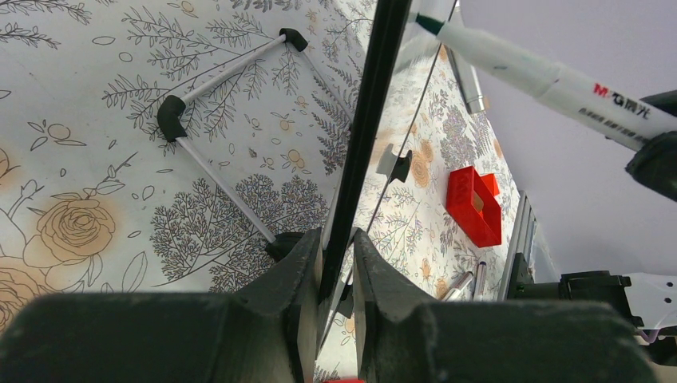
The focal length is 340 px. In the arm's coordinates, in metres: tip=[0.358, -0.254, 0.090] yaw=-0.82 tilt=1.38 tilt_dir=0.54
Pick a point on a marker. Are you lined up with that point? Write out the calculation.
Marker: pixel (610, 112)
Where the gripper would land if lowered straight down: (335, 238)
Error right in the picture ~ -0.012 m, after correcting for the viewing angle (in raw pixels, the point is right of the landing spot)
Error up in the picture ~ 0.007 m
Picture right, in the arm's axes = (cos(yaw), sin(yaw)) = (cos(-0.82), sin(-0.82)) = (0.682, -0.731)
Picture up, in the arm's axes = (-sin(yaw), cos(yaw)) = (0.731, 0.682)
Move = error right * picture right + error up * picture up = -0.012 * (0.682, -0.731) + 0.007 * (0.731, 0.682) = (-0.003, 0.014) m
Target = tip + move = (0.358, -0.254) + (-0.003, 0.014) = (0.355, -0.240) m
Distance to move = sqrt((-0.003)**2 + 0.014**2) = 0.014 m
Lined up (within 0.02 m)? 0.014 < 0.02, so yes
